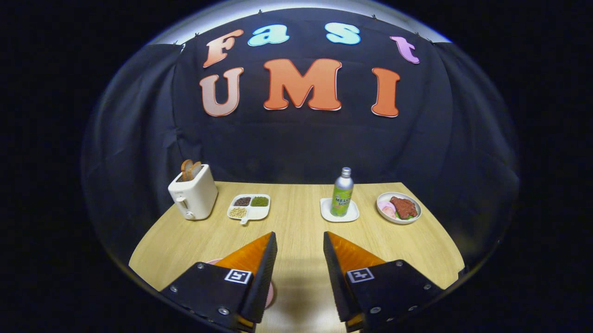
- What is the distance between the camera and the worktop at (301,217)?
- 524 millimetres
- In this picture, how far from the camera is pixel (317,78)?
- 556 millimetres
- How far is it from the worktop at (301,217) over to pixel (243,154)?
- 526 millimetres
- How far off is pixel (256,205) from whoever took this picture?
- 569 millimetres
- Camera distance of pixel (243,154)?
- 806 millimetres
